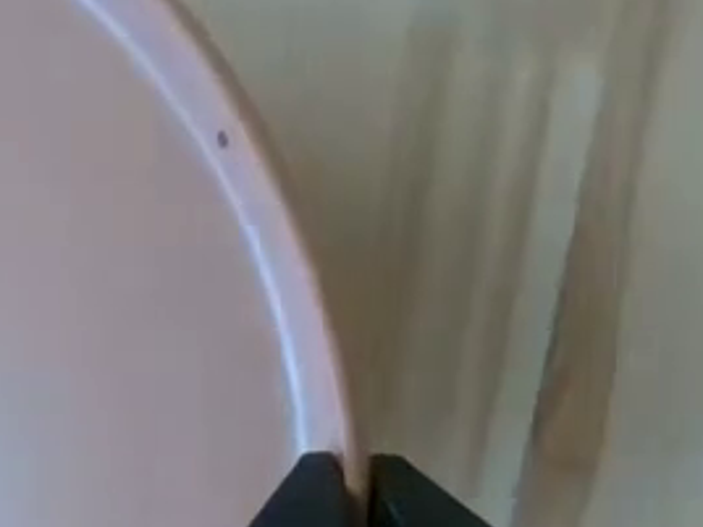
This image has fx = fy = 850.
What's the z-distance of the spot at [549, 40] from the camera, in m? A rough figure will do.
Looks like 0.17 m.
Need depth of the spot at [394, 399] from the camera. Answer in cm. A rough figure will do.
Approximately 17 cm.
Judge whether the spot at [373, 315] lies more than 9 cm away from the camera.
Yes.
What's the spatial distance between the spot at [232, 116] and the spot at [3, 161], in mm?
They're about 37 mm apart.
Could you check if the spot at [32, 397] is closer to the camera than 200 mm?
Yes.
